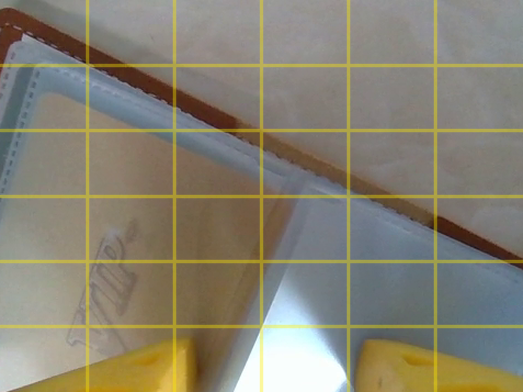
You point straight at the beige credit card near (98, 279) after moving 4 cm to the left and 2 cm up.
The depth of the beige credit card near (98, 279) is 9 cm.
